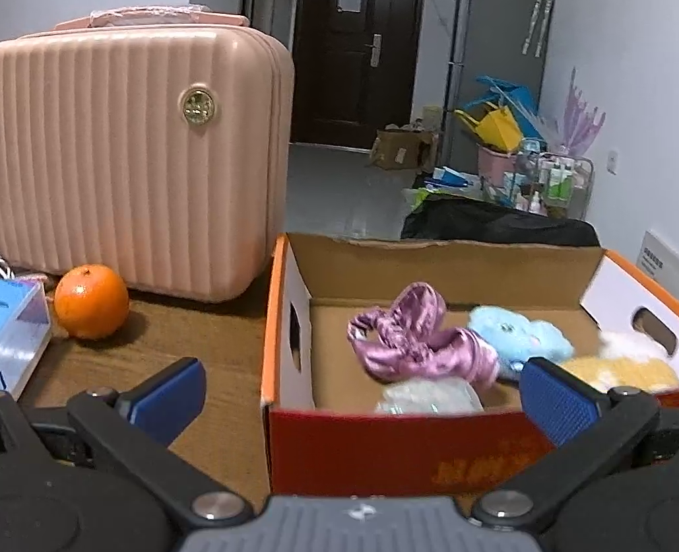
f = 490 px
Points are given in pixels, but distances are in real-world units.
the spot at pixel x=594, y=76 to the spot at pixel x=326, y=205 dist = 6.1 feet
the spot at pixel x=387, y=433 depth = 0.7 feet
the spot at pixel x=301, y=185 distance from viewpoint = 11.5 feet
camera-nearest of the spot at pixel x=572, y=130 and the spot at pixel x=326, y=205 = the spot at pixel x=572, y=130
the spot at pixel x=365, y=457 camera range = 0.8 feet
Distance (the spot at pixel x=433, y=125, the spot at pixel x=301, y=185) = 4.9 feet
